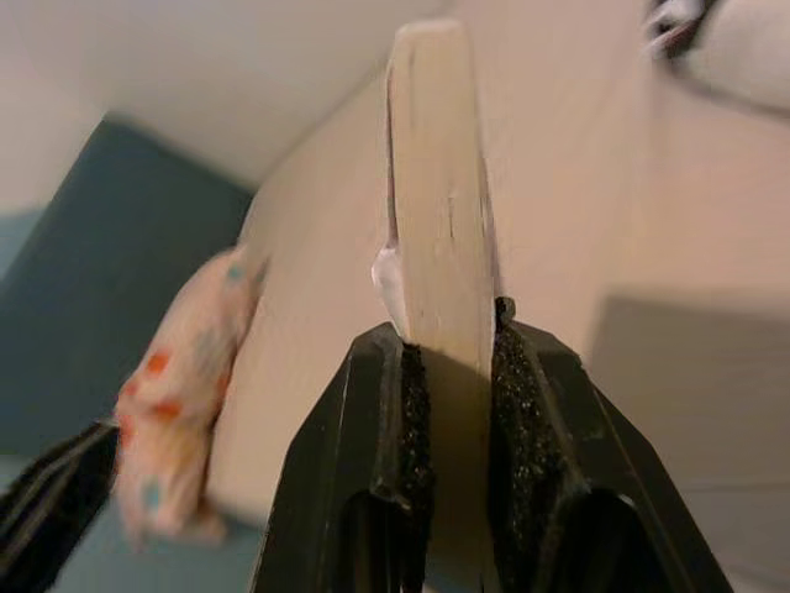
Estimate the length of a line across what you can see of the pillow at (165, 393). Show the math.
True size: about 19.1 cm
Endpoints: (122, 387), (221, 401)
Size in pixels = sqrt((221 - 122)^2 + (401 - 387)^2) = 100 px
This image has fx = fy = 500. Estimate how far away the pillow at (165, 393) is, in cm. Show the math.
Distance from the camera = focal length * true size / size in pixels = 500 * 19.1 / 100 = 95.5 cm
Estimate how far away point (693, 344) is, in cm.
30.2
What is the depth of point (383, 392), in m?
0.069
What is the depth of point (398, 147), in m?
0.092
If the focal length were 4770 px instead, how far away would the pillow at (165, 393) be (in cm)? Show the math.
Distance from the camera = focal length * true size / size in pixels = 4770 * 19.1 / 100 = 911.1 cm
